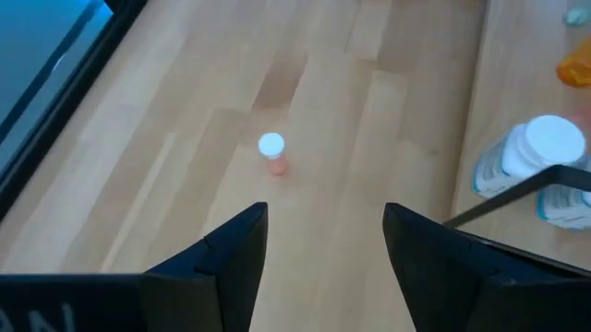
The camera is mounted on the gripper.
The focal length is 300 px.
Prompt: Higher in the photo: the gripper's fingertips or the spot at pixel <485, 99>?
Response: the spot at pixel <485, 99>

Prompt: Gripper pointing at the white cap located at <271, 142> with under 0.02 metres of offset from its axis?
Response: no

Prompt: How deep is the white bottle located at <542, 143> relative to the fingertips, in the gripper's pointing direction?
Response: 0.112 metres

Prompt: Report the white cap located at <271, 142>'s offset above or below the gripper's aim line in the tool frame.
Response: down 0.023 metres

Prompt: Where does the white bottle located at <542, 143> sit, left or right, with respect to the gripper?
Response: right

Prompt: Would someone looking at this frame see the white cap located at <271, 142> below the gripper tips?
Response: no

